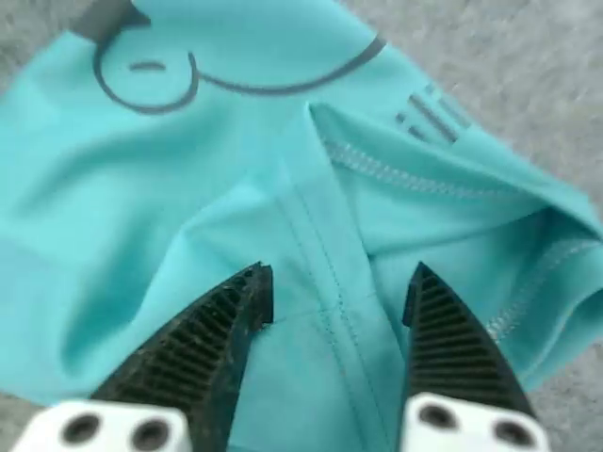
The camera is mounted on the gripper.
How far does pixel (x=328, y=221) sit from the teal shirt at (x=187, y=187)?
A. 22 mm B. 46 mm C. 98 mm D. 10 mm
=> B
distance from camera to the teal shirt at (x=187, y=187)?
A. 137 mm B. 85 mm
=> A
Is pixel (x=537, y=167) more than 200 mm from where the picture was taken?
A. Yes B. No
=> B
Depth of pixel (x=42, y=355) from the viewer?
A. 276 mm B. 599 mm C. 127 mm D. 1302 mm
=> C
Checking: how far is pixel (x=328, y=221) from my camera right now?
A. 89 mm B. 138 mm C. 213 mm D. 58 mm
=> B
